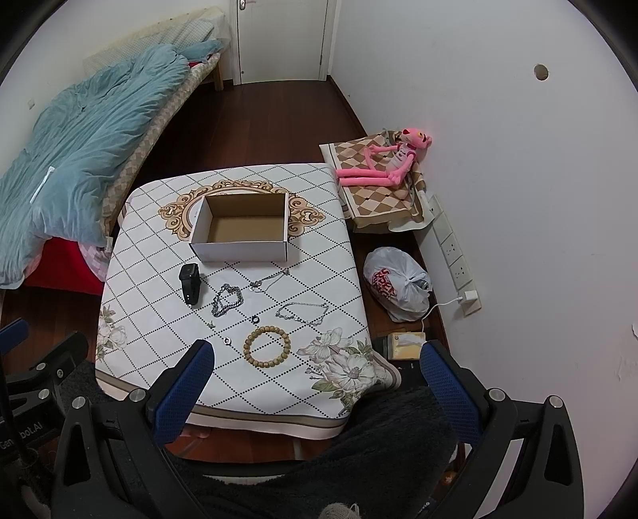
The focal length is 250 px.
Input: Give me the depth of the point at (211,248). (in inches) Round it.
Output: ~16 inches
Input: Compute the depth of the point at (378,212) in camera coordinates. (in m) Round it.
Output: ~0.85 meters
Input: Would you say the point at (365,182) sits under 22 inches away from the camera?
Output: no
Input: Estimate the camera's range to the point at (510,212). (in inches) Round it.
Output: ~18 inches
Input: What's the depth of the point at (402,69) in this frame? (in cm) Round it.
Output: ~76 centimeters
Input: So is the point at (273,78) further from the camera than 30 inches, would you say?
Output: yes
